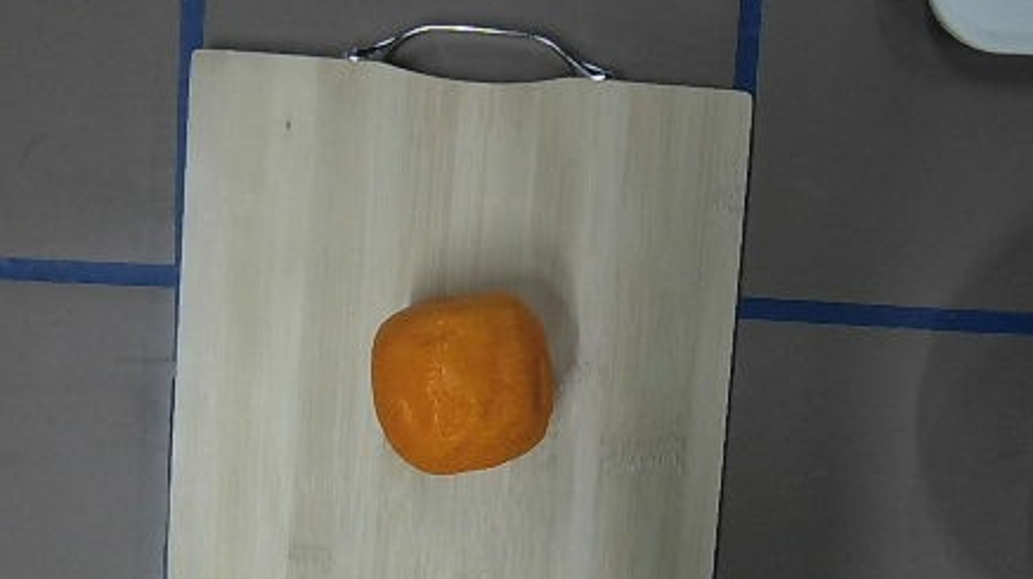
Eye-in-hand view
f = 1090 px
Can I get the width of the orange at pixel 464,381?
[a] 6.9 centimetres
[b] 14.7 centimetres
[c] 3.2 centimetres
a
Find the depth of the orange at pixel 464,381.
[a] 41.3 centimetres
[b] 27.5 centimetres
a
